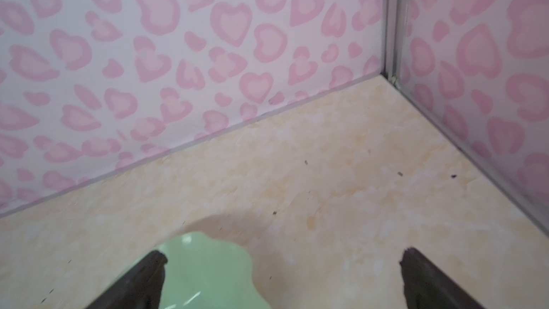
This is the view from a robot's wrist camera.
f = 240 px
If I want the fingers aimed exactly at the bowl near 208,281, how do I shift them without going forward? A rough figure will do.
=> Left by 9 cm / down by 21 cm.
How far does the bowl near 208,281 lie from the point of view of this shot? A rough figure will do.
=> 30 cm.
